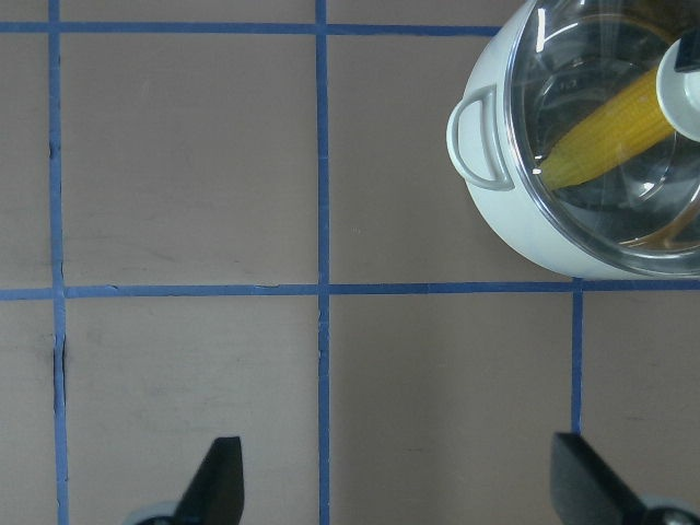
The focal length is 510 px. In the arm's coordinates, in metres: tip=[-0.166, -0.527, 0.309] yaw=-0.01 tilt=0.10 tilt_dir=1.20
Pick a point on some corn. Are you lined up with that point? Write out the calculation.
Corn: pixel (628, 125)
Going straight down, the gripper lands at: (355, 321)
Offset right in the picture: about 0.210 m
Offset up in the picture: about 0.159 m
Picture right, in the arm's axes = (cos(yaw), sin(yaw)) = (cos(-0.01), sin(-0.01)) = (1.000, -0.010)
Picture up, in the arm's axes = (-sin(yaw), cos(yaw)) = (0.010, 1.000)
Move = offset right * picture right + offset up * picture up = 0.210 * (1.000, -0.010) + 0.159 * (0.010, 1.000) = (0.212, 0.157) m
Goal = tip + move = (-0.166, -0.527) + (0.212, 0.157) = (0.046, -0.370) m
Distance to move = sqrt(0.212^2 + 0.157^2) = 0.264 m
Lined up (within 0.02 m)? 0.264 >= 0.02, so no
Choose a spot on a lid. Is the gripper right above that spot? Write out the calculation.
Lid: pixel (604, 142)
Going straight down, the gripper lands at: (355, 321)
Offset right in the picture: about 0.193 m
Offset up in the picture: about 0.147 m
Picture right, in the arm's axes = (cos(yaw), sin(yaw)) = (cos(-0.01), sin(-0.01)) = (1.000, -0.010)
Picture up, in the arm's axes = (-sin(yaw), cos(yaw)) = (0.010, 1.000)
Move = offset right * picture right + offset up * picture up = 0.193 * (1.000, -0.010) + 0.147 * (0.010, 1.000) = (0.194, 0.145) m
Goal = tip + move = (-0.166, -0.527) + (0.194, 0.145) = (0.028, -0.382) m
Distance to move = sqrt(0.194^2 + 0.145^2) = 0.242 m
Lined up (within 0.02 m)? 0.242 >= 0.02, so no
